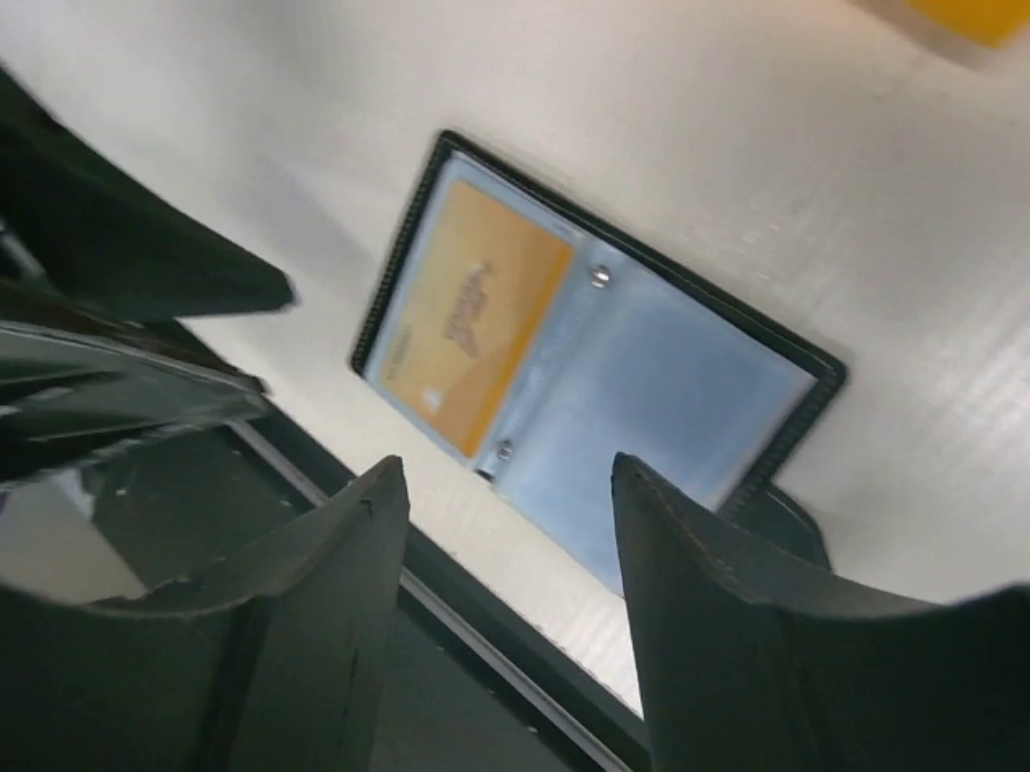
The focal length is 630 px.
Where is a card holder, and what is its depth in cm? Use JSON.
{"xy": [549, 346], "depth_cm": 20.4}
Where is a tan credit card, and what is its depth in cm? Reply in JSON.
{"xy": [491, 274], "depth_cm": 21.1}
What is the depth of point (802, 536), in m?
0.18
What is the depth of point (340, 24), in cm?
23.8
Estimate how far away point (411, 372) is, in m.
0.24
